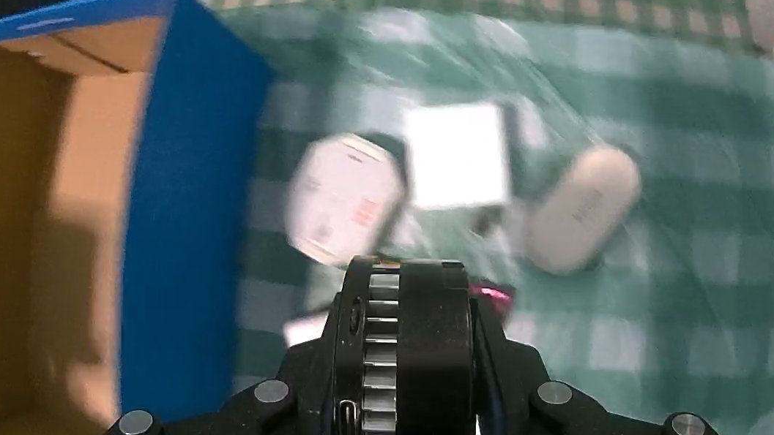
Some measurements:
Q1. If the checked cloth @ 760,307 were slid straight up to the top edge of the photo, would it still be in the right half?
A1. yes

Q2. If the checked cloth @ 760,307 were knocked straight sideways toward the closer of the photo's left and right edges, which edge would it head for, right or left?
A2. right

